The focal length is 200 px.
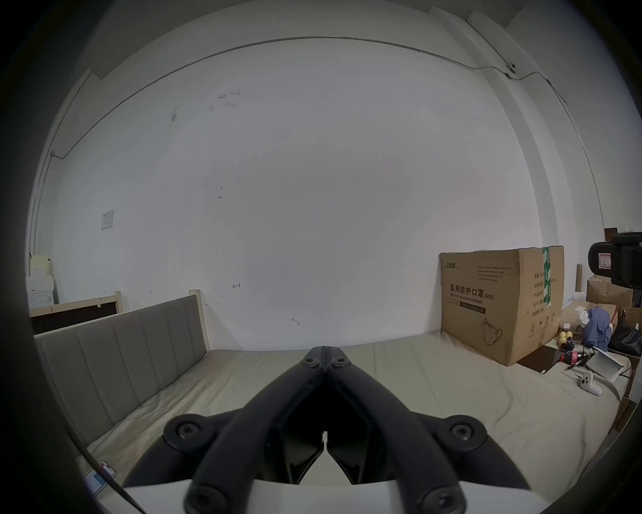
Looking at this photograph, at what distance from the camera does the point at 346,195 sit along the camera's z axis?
1122 millimetres

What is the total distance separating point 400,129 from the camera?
1.134m

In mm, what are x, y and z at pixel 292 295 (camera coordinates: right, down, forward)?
(-161, 217, 1104)

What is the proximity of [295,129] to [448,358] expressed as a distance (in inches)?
61.54

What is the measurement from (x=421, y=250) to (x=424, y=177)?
1.600 feet

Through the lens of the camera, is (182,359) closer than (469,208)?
Yes

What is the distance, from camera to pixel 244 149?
1.121 metres

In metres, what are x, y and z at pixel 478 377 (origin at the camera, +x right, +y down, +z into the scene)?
(0.614, 0.467, 0.518)

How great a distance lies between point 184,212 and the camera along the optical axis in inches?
43.40

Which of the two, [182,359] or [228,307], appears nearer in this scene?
[182,359]

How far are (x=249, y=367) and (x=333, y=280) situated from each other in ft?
2.136

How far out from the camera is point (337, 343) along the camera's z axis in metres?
1.099

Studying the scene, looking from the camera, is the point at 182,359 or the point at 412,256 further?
the point at 412,256

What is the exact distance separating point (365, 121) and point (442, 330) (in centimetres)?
147.6

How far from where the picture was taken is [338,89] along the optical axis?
3.738 ft

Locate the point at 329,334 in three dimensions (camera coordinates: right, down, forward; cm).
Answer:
(4.6, 44.8, 110.0)

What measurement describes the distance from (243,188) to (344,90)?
40.94 inches

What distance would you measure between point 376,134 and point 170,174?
1476 millimetres

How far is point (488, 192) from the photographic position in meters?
1.128

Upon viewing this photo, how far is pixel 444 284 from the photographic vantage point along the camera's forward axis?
1.094m

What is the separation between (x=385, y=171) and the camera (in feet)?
3.698
